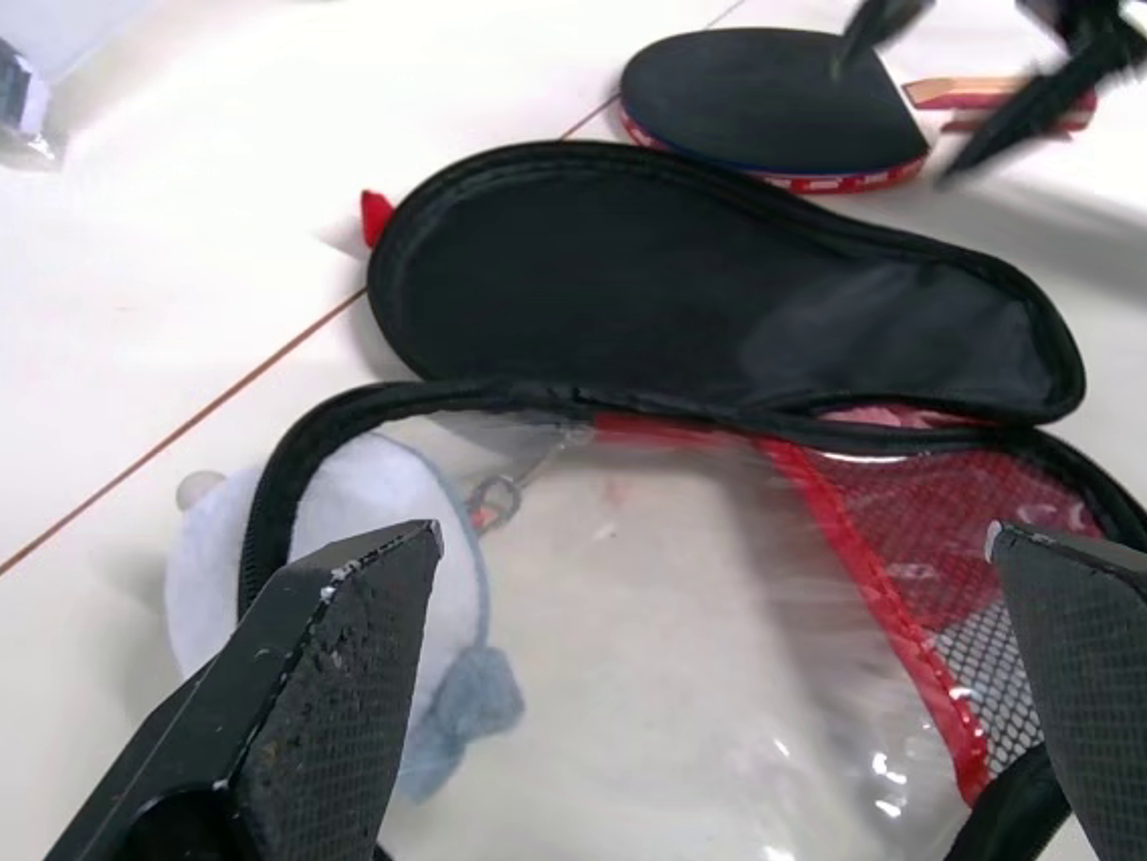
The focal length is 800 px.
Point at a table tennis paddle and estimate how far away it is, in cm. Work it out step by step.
Pixel: (752, 100)
Edge pixels: (625, 72), (932, 139)
Span in the image = √((932 - 625)² + (139 - 72)²) = 314 px
Physical span ≈ 15.5 cm
Depth = focal length × physical span / span in the image = 800 × 15.5 / 314 = 39.5 cm
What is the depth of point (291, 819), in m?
0.063
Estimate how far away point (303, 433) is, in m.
0.174
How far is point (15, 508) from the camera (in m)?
0.229
